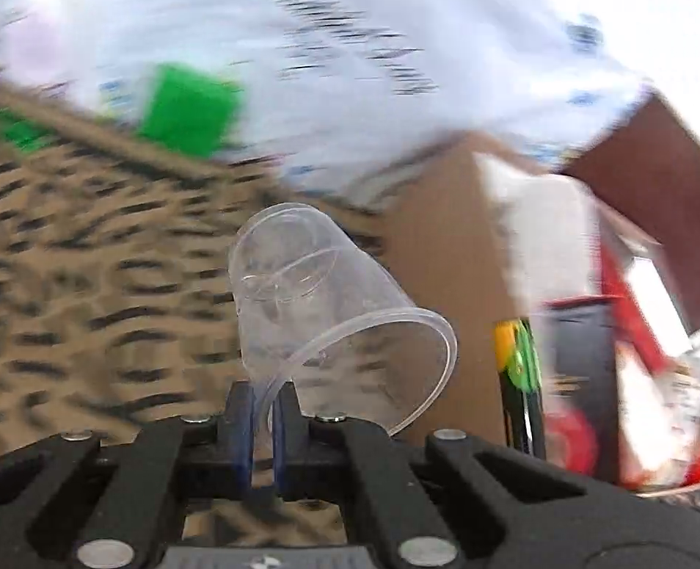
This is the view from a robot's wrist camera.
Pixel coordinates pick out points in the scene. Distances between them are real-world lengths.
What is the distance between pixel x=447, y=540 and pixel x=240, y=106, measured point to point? Approx. 14.3 inches.
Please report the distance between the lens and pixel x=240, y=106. Approx. 14.8 inches.
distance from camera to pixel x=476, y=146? Approx. 15.5 inches.
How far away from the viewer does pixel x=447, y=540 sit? Approx. 2.5 inches.
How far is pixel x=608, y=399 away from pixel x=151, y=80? Approx. 15.0 inches.
